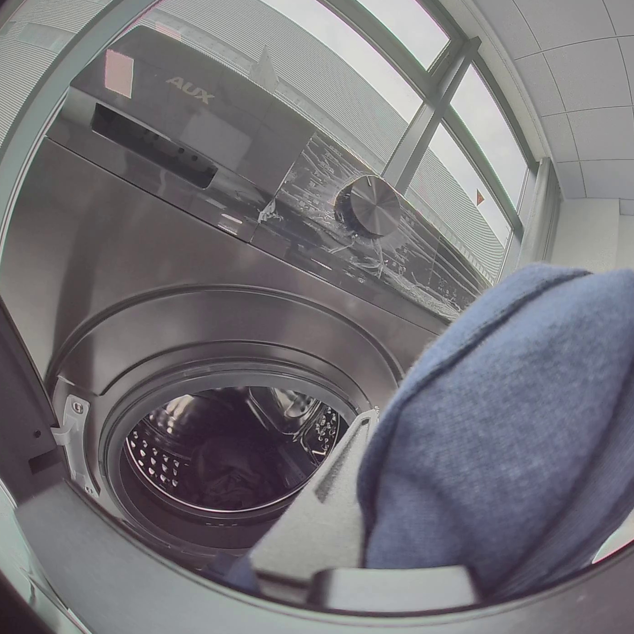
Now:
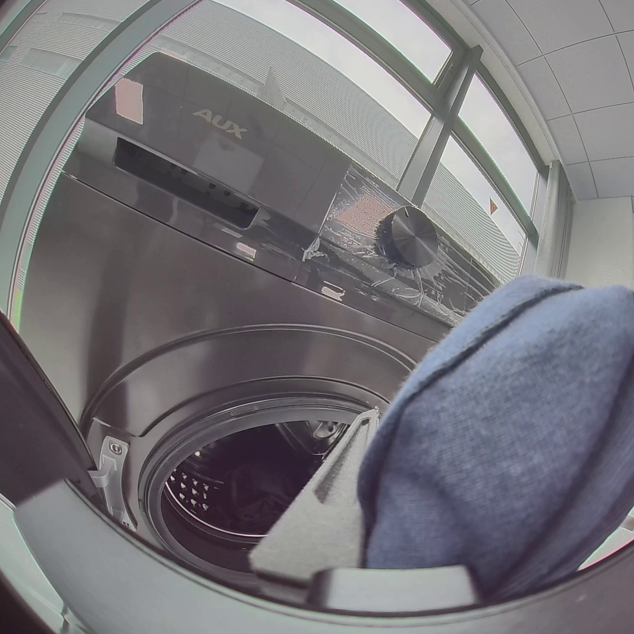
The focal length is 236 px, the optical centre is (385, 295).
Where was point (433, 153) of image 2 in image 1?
[421, 139]
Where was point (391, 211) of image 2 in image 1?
[354, 180]
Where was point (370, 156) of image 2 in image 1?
[358, 139]
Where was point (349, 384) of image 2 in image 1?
[306, 353]
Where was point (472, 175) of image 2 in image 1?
[461, 165]
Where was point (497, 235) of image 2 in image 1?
[483, 226]
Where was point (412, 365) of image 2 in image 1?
[373, 337]
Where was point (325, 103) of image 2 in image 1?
[315, 84]
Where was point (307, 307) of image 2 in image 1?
[263, 270]
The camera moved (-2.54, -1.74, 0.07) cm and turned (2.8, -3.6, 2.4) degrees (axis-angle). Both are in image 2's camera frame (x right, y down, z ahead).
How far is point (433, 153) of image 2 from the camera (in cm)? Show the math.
In image 1: (421, 139)
Lens distortion: too large to triangulate
Estimated depth ~ 107.7 cm
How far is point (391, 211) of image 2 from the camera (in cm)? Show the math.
In image 1: (354, 180)
Lens distortion: too large to triangulate
Estimated depth ~ 21.2 cm
